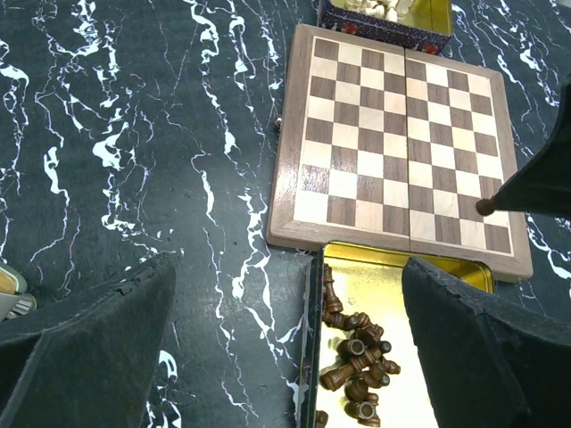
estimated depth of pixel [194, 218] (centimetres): 39
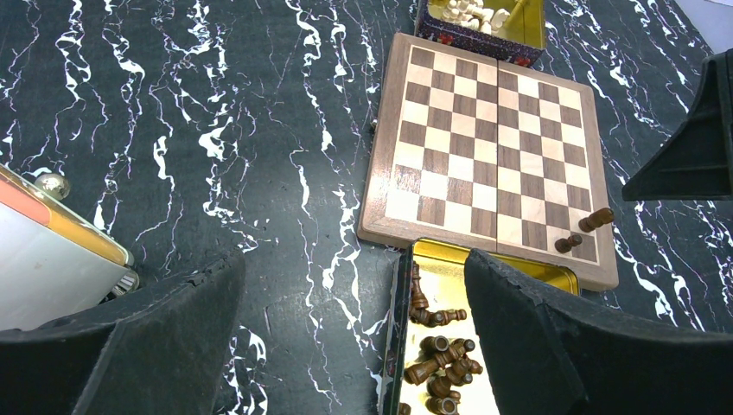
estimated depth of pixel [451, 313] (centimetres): 36
